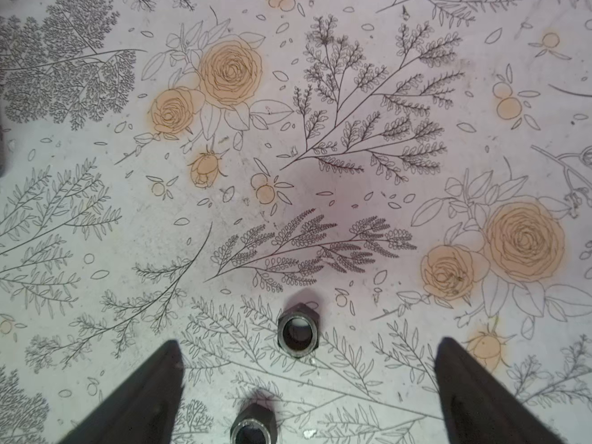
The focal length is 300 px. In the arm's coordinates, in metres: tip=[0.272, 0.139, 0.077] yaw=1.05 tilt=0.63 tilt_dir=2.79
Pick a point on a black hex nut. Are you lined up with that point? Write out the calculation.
Black hex nut: pixel (298, 336)
Going straight down, the gripper lands at: (322, 306)
Offset right in the image ≈ -0.013 m
Offset up in the image ≈ -0.014 m
Image right, in the arm's axes = (cos(yaw), sin(yaw)) = (cos(1.05), sin(1.05)) = (0.498, 0.867)
Image up, in the arm's axes = (-sin(yaw), cos(yaw)) = (-0.867, 0.498)
Move = offset right × image right + offset up × image up = -0.013 × (0.498, 0.867) + (-0.014) × (-0.867, 0.498) = (0.006, -0.018) m
Target = tip + move = (0.272, 0.139) + (0.006, -0.018) = (0.278, 0.121) m
Length of the move = √(0.006² + (-0.018)²) = 0.019 m
Lined up (within 0.02 m)? 0.019 < 0.02, so yes
